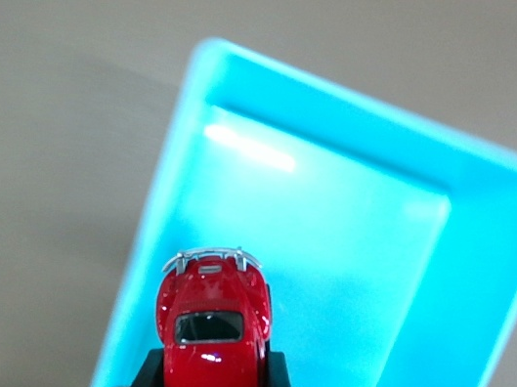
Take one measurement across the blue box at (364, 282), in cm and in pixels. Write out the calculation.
Actual size ≈ 27.9 cm
Opposite edges: (143, 214), (511, 328)
Size in pixels = √((511 − 143)² + (328 − 214)²) = 385 px
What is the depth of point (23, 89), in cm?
29.7
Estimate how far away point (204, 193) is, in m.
0.32
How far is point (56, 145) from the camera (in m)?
0.30
